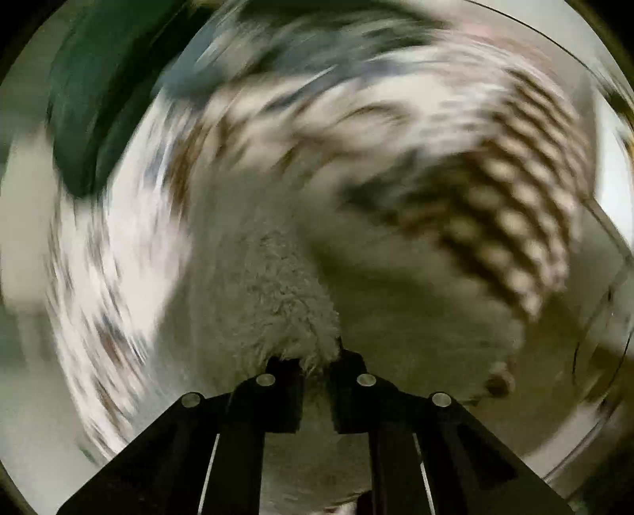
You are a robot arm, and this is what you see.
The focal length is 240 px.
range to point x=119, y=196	36 centimeters.
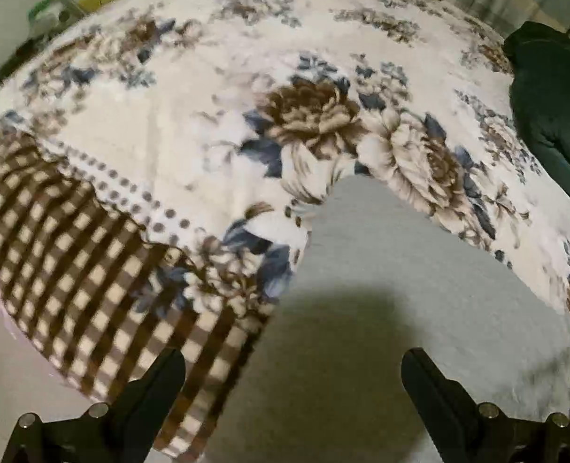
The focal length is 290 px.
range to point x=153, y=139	30 centimeters.
